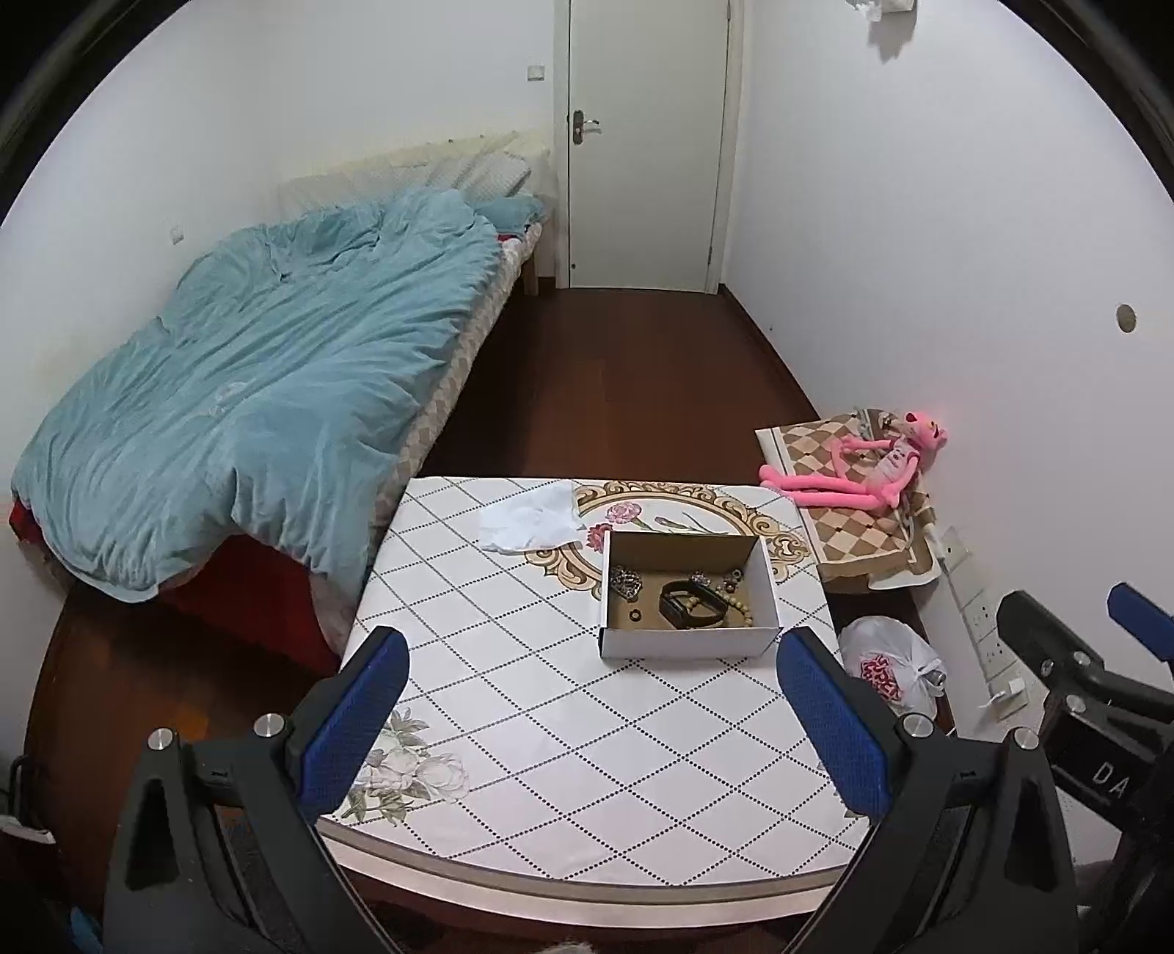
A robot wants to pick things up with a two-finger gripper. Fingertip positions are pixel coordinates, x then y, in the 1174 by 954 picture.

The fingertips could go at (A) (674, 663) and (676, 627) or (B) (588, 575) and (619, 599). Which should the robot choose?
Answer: A

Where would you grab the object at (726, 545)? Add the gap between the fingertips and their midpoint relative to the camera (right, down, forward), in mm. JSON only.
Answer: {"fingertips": [[674, 624], [678, 666]], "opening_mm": 49, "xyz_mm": [86, 146, 428]}

